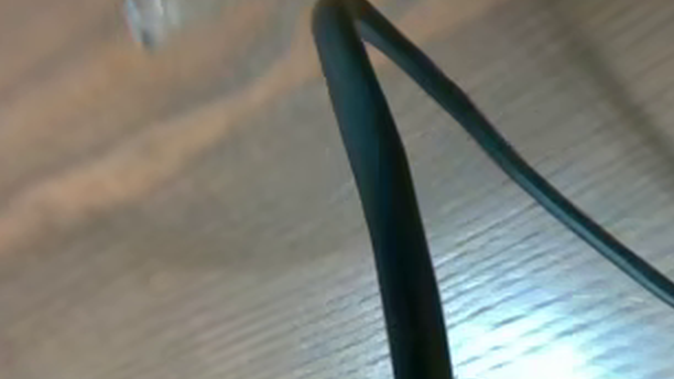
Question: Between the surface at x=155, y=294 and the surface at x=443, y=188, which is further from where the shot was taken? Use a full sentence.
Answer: Of the surface at x=443, y=188 and the surface at x=155, y=294, the one with the larger depth is the surface at x=155, y=294.

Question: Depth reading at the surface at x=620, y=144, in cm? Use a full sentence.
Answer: The surface at x=620, y=144 appears at a camera distance of 17.7 cm.

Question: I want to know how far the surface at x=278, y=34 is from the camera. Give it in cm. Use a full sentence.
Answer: Along the camera's viewing axis, the surface at x=278, y=34 is 20.2 cm out.

